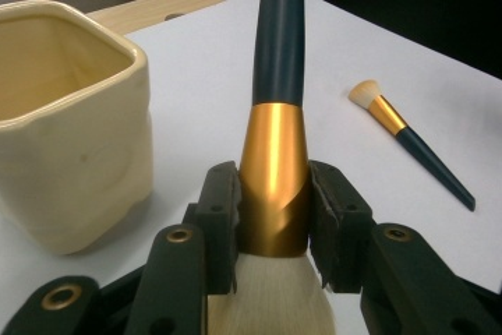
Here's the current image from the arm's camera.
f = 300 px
How much is the width of the gold ferrule near (272,231) in mm? Answer: Approximately 19mm.
between the gold ferrule near (272,231) and the cup which is further from camera Answer: The cup.
How long is it, the gold ferrule near (272,231) in mm? Answer: Approximately 39mm.
